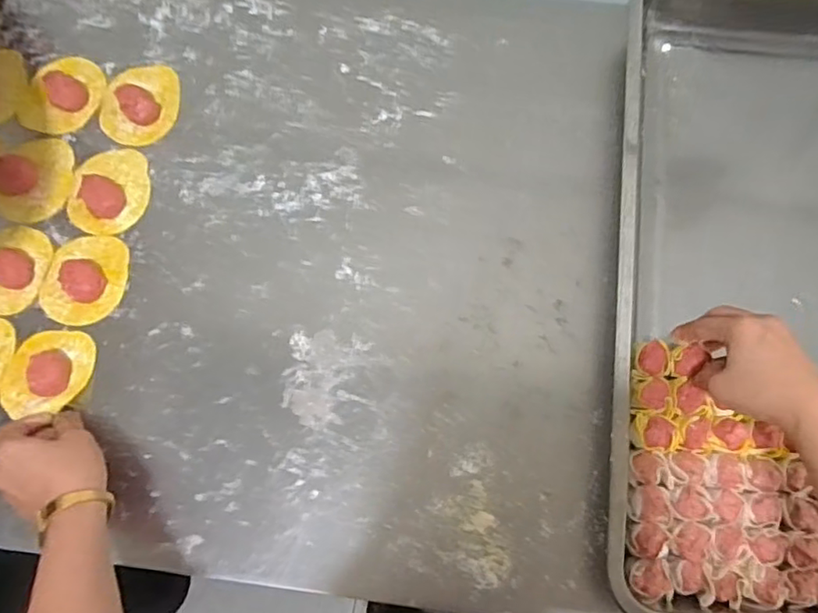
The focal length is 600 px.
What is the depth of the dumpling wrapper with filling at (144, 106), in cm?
58.3
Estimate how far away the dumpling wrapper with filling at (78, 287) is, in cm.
54.4
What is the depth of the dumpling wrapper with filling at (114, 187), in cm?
57.0
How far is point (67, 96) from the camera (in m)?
0.588
